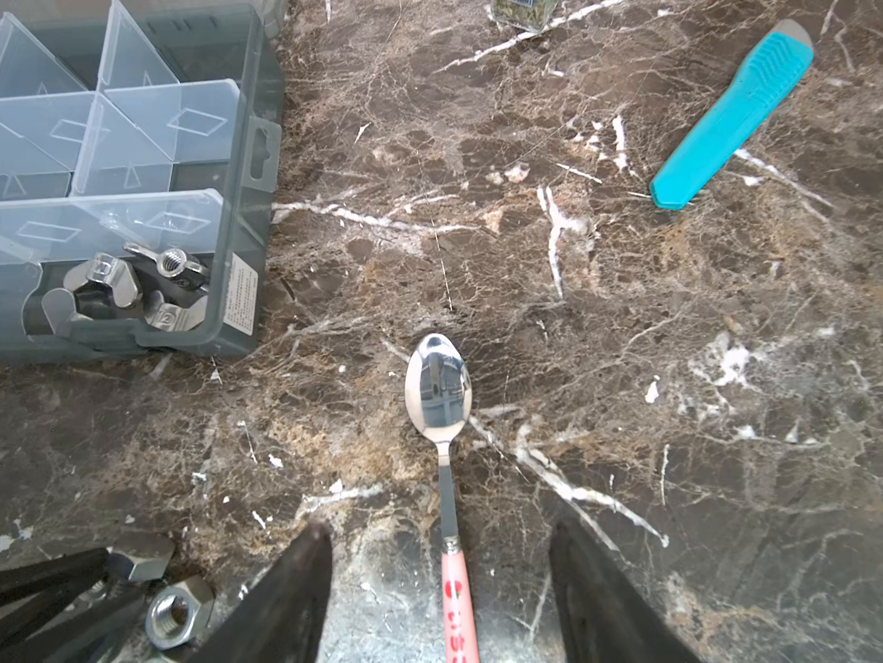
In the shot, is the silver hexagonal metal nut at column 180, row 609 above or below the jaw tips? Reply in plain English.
In the shot, the silver hexagonal metal nut at column 180, row 609 is below the jaw tips.
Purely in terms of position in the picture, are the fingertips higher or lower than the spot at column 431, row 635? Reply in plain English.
The fingertips are higher in the picture.
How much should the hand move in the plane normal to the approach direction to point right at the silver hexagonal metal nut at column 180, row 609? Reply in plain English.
Move 126mm to the left and 107mm down to align with the silver hexagonal metal nut at column 180, row 609.
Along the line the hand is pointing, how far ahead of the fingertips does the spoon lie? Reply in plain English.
96mm ahead.
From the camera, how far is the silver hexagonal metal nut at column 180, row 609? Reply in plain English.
The silver hexagonal metal nut at column 180, row 609 sits about 180mm away.
